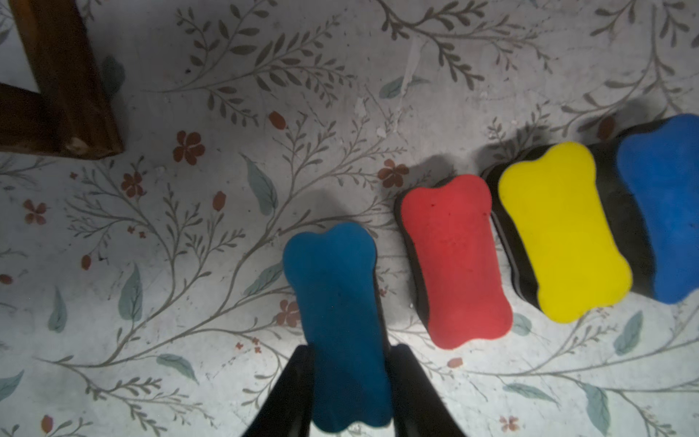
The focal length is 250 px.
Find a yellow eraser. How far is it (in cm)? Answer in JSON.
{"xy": [549, 197], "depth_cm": 9.8}
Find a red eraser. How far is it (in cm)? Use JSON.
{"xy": [464, 310], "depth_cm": 10.4}
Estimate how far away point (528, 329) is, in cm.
12.4
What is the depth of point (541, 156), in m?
0.098
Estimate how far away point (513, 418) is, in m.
0.130
